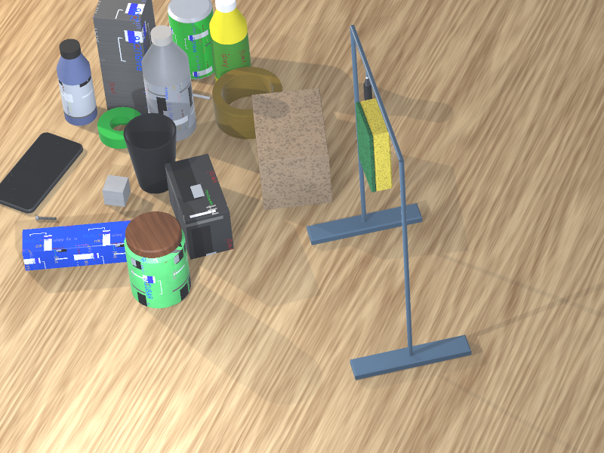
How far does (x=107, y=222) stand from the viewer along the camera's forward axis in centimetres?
375.2

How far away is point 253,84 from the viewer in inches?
155.27

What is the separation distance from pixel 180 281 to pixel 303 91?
1.163ft

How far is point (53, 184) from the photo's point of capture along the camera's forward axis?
385.5 centimetres

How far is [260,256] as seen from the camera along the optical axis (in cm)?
374.3

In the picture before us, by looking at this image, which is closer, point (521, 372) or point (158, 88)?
point (521, 372)

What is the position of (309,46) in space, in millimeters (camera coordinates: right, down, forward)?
(11, -270, 4030)

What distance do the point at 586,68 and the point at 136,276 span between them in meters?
0.778

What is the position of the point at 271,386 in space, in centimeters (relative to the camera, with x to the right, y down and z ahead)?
(-4.1, 21.4, 357.9)

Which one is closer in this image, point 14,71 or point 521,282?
point 521,282

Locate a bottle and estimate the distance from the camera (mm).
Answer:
(75,84), 3882 mm

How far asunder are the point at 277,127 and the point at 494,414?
1.783 feet

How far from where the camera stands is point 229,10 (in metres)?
3.873

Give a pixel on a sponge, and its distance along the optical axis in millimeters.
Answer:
[374, 145], 3387 millimeters

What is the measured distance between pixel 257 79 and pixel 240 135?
9.4cm

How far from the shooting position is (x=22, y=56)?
13.296 feet

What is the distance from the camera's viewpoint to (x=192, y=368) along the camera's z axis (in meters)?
3.609

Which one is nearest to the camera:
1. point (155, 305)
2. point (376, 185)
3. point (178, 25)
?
point (376, 185)

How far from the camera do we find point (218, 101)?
3891 millimetres
